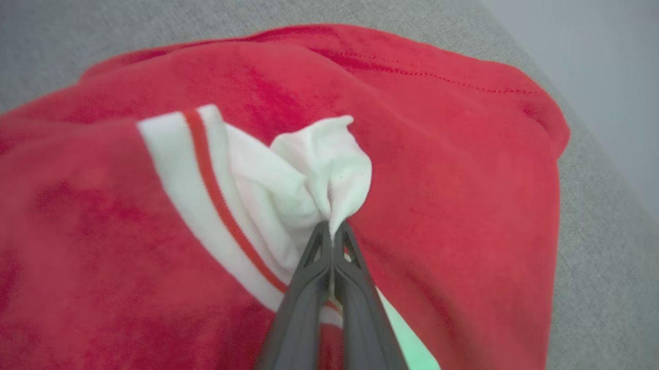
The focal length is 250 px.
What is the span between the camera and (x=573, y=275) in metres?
0.121

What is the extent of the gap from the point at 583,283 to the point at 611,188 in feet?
0.221

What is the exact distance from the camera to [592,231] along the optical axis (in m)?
0.130

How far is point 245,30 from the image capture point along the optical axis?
0.141 metres

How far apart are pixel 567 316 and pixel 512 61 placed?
0.508 feet

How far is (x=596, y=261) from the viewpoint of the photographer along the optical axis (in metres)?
0.125

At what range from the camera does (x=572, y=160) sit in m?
0.143

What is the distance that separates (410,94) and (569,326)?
0.132 m

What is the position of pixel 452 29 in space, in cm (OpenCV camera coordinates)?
(8.1, -11.6, 16.3)

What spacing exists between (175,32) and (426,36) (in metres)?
0.145

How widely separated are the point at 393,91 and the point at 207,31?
0.107 meters

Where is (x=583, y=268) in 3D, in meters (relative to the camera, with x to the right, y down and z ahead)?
(0.128, 0.033, 0.123)

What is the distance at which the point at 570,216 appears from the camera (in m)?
0.131

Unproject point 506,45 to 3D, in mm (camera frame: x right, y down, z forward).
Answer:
(119, -108, 166)

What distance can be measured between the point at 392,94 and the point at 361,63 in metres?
0.022

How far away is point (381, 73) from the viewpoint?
122mm

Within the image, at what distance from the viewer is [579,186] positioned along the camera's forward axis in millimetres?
138

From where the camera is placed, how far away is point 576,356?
4.32 inches
